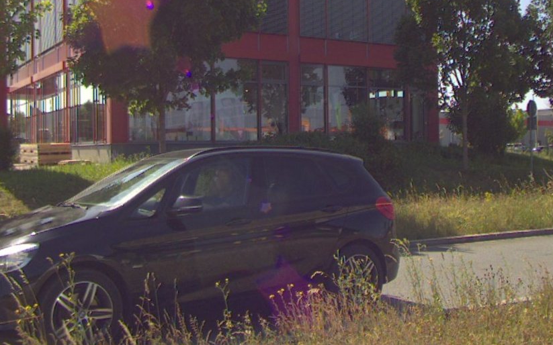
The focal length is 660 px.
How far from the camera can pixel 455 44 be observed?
2351 centimetres

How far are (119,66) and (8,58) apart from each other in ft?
10.2

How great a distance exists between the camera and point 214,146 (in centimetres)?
2703

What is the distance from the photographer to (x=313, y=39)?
2976 centimetres

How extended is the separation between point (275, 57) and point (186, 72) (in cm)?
1087

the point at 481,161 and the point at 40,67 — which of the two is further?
the point at 40,67

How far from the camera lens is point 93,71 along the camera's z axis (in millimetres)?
17196

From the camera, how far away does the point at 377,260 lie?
21.2ft

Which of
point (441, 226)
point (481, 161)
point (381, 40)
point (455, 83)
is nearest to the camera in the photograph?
point (441, 226)

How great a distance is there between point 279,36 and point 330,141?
10472mm

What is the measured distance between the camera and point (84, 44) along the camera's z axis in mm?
16171

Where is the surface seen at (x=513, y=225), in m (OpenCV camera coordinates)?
(4.70, 1.01, 13.67)

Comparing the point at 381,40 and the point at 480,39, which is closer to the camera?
the point at 480,39

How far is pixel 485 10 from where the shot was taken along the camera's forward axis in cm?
2356

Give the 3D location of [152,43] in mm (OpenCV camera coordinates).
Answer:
(-3023, -3017, 15798)

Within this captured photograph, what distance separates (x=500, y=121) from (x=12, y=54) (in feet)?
78.3

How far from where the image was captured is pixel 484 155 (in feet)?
100

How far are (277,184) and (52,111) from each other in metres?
27.1

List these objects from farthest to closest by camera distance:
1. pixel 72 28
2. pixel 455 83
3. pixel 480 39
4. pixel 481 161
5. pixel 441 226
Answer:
pixel 481 161 > pixel 455 83 > pixel 480 39 > pixel 72 28 > pixel 441 226

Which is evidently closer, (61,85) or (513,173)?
(513,173)

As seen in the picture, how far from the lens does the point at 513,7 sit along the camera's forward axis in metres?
24.2

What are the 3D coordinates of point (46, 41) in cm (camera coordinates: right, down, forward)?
(-1151, -629, 3198)

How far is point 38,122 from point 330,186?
30337 mm
